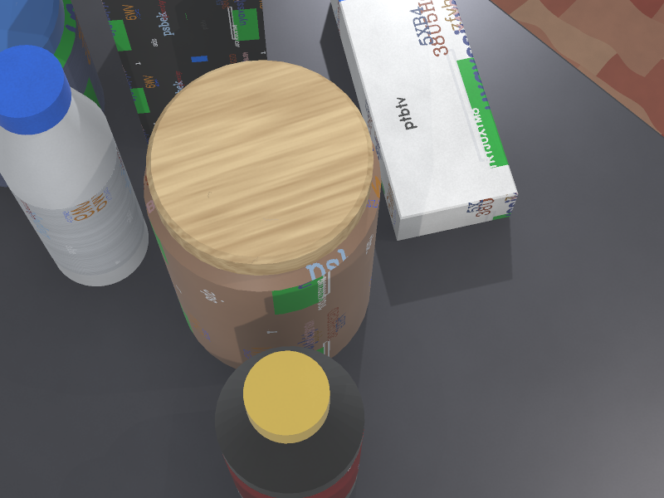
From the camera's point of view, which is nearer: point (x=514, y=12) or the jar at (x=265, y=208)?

the jar at (x=265, y=208)

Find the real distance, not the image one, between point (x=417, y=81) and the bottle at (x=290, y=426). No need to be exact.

221 mm

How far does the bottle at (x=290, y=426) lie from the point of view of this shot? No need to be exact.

384 mm

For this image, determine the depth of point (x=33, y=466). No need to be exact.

502 mm

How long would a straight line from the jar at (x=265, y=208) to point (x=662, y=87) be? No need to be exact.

991 mm

